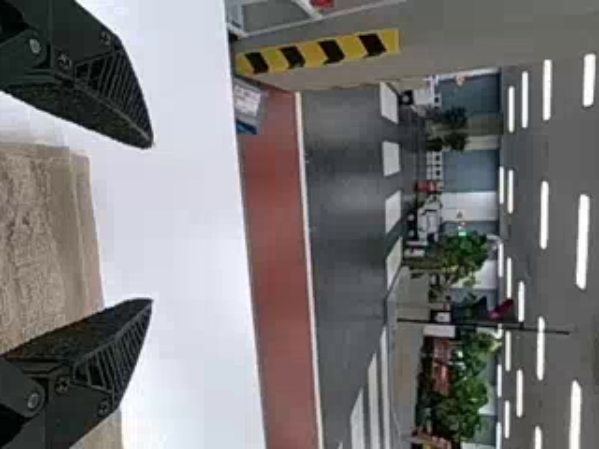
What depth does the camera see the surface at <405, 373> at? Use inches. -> 314.1 in.
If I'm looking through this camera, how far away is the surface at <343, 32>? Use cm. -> 178.6 cm.
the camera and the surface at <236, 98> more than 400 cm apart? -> No.
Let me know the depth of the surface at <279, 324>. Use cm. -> 260.4 cm.
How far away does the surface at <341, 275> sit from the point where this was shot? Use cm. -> 402.9 cm.
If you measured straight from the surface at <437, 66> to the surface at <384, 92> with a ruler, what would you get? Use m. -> 4.669 m.
